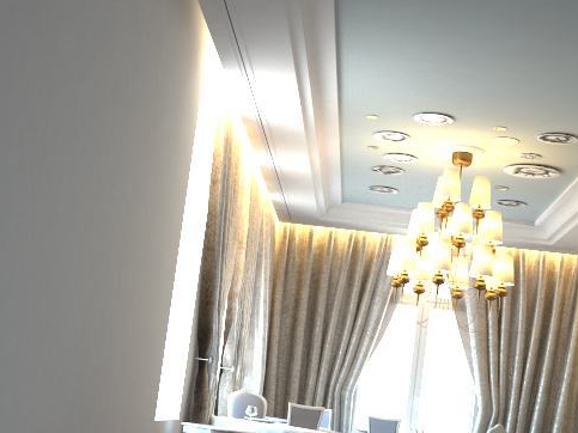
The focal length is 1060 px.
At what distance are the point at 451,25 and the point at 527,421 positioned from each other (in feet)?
32.2

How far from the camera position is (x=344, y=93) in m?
11.1

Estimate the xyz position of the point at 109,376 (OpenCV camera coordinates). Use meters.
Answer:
(-1.30, 1.16, 7.58)

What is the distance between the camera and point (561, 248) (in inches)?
667

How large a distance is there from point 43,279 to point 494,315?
40.8 feet

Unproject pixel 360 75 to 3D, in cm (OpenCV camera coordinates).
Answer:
(69, -136, 1050)

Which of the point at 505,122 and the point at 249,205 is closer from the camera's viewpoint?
the point at 505,122

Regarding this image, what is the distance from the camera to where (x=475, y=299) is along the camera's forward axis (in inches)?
681

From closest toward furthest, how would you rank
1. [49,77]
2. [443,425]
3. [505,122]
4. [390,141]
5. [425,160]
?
[49,77], [505,122], [390,141], [425,160], [443,425]

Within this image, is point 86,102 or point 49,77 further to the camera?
point 86,102

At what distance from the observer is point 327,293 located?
17.5 metres

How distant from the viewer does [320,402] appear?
1703 cm

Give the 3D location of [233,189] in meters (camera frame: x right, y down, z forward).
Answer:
(-0.63, -0.31, 12.14)

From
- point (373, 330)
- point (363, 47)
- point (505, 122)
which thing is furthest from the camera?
point (373, 330)

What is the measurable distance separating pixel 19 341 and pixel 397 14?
4688 millimetres

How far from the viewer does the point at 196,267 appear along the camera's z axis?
442 inches

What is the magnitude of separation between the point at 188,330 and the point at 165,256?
2.04 meters

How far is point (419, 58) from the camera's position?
9805 mm

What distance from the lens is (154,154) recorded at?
27.3ft

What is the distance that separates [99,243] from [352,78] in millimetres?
4410

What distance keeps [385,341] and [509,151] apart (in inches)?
474

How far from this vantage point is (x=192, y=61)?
31.1 ft

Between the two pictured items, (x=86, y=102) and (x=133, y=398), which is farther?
(x=133, y=398)
